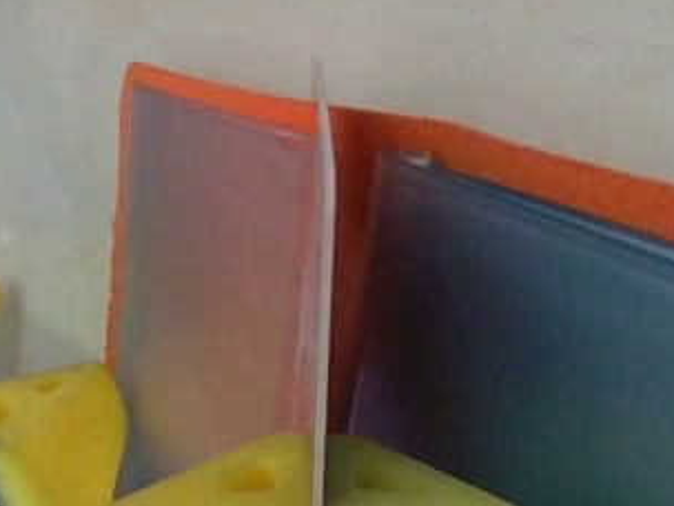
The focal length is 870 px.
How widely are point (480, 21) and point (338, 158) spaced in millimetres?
30

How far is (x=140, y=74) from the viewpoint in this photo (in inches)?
6.71

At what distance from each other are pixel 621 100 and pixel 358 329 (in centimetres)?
4.8

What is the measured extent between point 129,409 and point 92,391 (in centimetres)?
2.2

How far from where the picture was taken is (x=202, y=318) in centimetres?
15.6

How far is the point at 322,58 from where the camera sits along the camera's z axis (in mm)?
133

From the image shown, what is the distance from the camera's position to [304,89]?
13.7 centimetres

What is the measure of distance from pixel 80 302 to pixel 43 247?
0.98 inches

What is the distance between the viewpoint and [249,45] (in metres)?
0.15

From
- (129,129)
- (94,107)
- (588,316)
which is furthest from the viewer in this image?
(94,107)

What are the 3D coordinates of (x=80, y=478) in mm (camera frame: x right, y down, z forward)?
(-43, 37, 148)

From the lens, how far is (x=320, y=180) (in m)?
0.12

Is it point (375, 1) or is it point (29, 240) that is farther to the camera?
point (29, 240)

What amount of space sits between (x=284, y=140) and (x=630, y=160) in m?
0.06

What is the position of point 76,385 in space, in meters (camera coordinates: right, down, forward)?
(-0.046, 0.023, 0.154)

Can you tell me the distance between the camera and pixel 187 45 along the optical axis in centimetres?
16.2

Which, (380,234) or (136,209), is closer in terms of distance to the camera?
(380,234)

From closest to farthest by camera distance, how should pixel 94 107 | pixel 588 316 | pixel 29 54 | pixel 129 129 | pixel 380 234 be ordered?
pixel 588 316 < pixel 380 234 < pixel 129 129 < pixel 94 107 < pixel 29 54

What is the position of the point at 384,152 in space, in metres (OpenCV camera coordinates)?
(0.006, -0.014, 0.118)

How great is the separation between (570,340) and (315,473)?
3.1 centimetres

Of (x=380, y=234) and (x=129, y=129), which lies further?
(x=129, y=129)

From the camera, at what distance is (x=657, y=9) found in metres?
0.09

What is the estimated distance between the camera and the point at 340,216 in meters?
0.13
